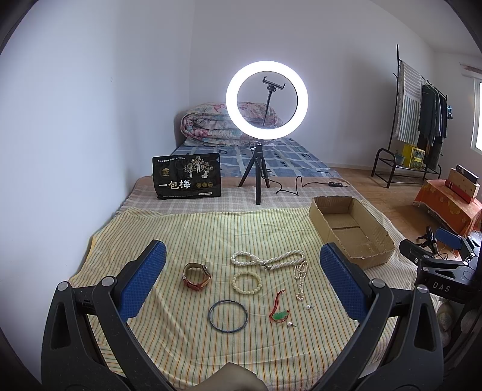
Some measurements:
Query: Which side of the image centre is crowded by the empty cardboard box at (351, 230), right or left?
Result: Right.
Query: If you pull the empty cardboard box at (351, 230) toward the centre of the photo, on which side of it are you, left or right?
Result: Left.
